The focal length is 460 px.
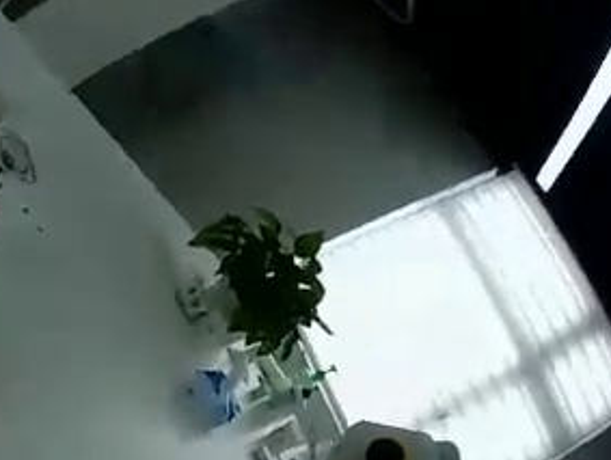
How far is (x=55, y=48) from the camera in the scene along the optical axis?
226.6cm

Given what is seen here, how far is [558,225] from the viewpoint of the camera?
260.2 cm

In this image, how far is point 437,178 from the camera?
2751 mm

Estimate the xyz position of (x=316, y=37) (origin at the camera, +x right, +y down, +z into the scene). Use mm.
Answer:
(83, -1489, 3279)

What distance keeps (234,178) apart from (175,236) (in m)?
1.51

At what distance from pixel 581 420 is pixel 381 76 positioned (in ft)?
8.39

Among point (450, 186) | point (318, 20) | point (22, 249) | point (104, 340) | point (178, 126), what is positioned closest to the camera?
point (22, 249)

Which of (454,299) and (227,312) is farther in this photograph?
(454,299)

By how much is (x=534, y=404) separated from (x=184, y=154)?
104.12 inches

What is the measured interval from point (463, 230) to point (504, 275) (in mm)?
361

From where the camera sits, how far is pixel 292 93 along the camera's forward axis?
3068 mm

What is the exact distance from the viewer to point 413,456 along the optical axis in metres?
0.24

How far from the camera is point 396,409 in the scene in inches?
88.59

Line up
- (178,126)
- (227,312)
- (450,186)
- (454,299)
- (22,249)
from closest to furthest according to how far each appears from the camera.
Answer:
(22,249) → (227,312) → (454,299) → (450,186) → (178,126)

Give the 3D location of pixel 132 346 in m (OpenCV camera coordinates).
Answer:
(-0.265, 0.168, 0.646)

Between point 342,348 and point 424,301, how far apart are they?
536 mm

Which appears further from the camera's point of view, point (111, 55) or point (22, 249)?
point (111, 55)

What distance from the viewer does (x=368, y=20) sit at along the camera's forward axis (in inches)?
131.51

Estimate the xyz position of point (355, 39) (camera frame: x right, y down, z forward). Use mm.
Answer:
(365, -1466, 3249)

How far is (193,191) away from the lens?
9.311ft

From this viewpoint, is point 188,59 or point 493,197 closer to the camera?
point 493,197

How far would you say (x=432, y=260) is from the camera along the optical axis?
2.57 meters

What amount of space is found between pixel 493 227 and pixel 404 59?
4.595ft
